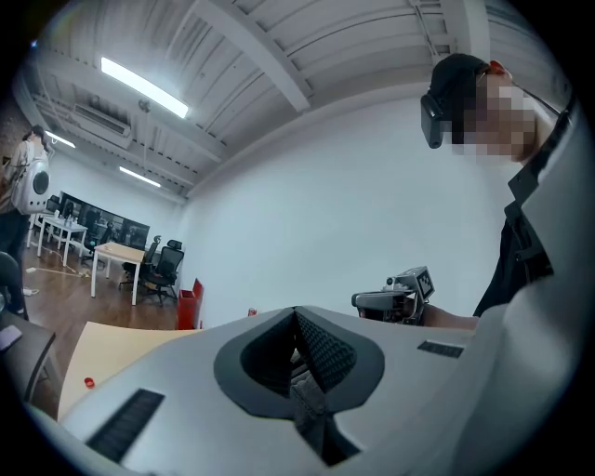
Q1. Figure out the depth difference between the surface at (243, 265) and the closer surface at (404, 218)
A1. 57 cm

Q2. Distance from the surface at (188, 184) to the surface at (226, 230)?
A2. 330 cm

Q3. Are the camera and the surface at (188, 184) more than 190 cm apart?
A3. yes

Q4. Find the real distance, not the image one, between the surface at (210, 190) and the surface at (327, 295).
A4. 262 cm

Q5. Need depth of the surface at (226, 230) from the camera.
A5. 151 cm

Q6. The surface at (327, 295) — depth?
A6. 69 cm

